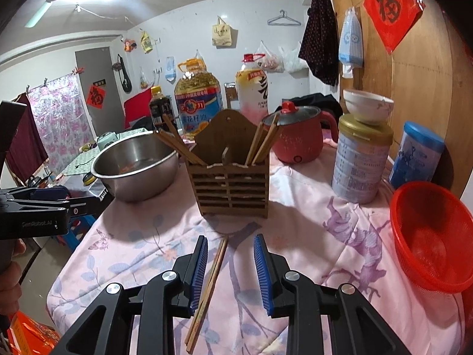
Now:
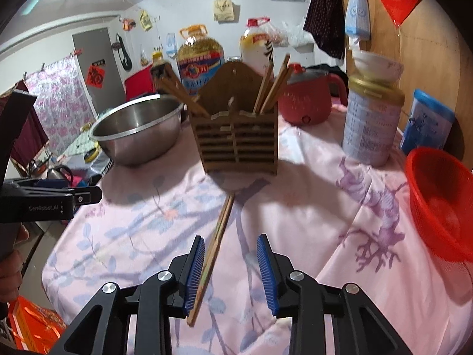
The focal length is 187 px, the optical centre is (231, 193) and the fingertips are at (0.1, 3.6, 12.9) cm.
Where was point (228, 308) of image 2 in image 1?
[221, 339]
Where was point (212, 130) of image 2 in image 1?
[207, 178]
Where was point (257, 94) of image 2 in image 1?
[250, 146]
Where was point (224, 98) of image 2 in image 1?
[219, 146]
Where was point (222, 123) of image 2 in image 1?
[217, 173]
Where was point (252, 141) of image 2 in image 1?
[244, 189]
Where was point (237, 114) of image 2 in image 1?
[230, 165]
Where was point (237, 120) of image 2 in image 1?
[231, 171]
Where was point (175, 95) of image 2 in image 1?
[173, 147]
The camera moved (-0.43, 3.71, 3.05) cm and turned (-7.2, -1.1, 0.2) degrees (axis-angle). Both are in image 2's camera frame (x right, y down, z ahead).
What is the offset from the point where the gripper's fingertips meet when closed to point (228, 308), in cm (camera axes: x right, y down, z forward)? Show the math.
Same point in image 1: (221, 339)
Lens distortion: too large to triangulate
Estimated depth ≈ 18.5 cm
Right of the camera ≈ -0.3 cm
Down from the camera ≈ 13.1 cm
Offset = (right, down, depth) - fingertips = (-0.3, 13.1, 18.5) - (0.1, 3.6, 12.9) = (-0.4, 9.5, 5.6) cm
Between the fingers? no
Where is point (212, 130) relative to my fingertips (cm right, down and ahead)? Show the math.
Same point in image 1: (207, 178)
Lens distortion: too large to triangulate
Estimated depth ≈ 29.7 cm
Right of the camera ≈ -3.1 cm
Down from the camera ≈ -10.4 cm
Offset = (right, down, depth) - fingertips = (-3.1, -10.4, 29.7) - (0.1, 3.6, 12.9) = (-3.2, -14.0, 16.8) cm
Between the fingers? no
